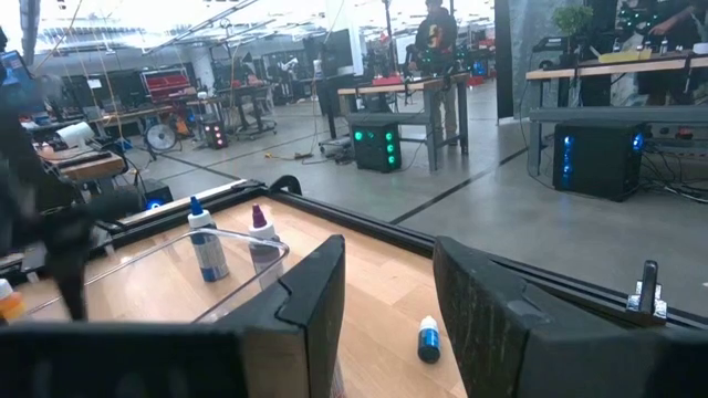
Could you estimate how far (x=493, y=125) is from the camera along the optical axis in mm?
4650

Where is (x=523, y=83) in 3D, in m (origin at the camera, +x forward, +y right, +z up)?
(4.373, 2.116, 1.401)

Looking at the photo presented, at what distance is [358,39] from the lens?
4.106 meters

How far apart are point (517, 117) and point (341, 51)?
7.994 ft

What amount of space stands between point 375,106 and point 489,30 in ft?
7.842

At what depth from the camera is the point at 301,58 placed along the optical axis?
5.066m

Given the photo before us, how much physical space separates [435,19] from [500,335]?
3.736 meters

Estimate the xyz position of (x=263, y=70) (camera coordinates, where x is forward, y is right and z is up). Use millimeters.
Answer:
(5070, -1267, 1808)

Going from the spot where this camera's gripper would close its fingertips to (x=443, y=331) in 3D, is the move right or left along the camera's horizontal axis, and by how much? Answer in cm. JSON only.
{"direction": "right", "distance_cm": 7.4}

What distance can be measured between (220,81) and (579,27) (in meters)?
4.340

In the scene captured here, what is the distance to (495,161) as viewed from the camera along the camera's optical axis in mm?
3353

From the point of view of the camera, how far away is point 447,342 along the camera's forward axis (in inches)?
12.52

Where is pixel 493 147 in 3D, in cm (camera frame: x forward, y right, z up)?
(376.9, 149.9, 52.3)

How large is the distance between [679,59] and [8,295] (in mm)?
2796

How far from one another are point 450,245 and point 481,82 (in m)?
5.954

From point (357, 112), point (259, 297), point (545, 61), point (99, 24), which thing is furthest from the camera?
point (99, 24)

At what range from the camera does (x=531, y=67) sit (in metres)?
3.079

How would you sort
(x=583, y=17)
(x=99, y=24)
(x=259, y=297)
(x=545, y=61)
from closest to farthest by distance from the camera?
(x=259, y=297) < (x=583, y=17) < (x=545, y=61) < (x=99, y=24)

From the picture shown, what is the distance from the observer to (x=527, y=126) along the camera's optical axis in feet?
14.249

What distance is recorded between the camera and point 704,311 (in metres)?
1.396

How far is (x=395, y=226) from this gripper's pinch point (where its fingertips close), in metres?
0.428

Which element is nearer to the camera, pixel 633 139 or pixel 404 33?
pixel 633 139

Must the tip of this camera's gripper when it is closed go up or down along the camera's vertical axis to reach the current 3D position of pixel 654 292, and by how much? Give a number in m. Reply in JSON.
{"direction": "down", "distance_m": 0.063}

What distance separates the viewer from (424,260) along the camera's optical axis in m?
0.452

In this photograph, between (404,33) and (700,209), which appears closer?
(700,209)

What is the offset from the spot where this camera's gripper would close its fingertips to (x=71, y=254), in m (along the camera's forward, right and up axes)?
(0.140, -0.209, -0.023)

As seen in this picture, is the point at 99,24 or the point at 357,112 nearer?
the point at 357,112
